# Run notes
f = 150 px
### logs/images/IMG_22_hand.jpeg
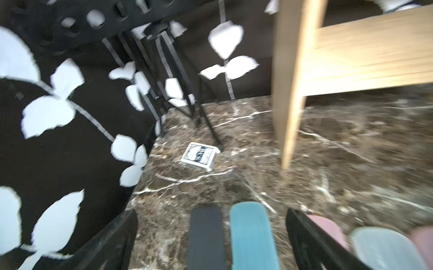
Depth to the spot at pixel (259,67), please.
~0.528 m
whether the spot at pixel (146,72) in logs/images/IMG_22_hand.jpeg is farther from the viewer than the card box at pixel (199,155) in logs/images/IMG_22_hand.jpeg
yes
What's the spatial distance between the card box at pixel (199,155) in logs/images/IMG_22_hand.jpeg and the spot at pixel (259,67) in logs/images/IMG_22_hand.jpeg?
~0.354 m
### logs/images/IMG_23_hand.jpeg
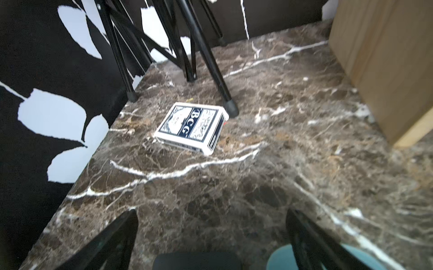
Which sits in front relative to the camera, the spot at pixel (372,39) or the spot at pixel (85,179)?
the spot at pixel (372,39)
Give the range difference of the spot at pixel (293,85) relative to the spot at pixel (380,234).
~0.115 m
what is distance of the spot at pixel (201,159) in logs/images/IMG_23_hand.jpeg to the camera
~0.196 m
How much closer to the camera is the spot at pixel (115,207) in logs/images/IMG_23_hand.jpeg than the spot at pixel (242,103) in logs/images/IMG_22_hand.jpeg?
0.381 m
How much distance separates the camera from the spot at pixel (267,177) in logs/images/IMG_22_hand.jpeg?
~0.364 m
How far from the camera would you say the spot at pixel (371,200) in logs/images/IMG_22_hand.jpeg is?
~0.286 m
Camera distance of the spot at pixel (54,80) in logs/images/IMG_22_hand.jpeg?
~0.311 m
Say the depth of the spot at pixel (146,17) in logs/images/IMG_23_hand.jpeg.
~0.375 m
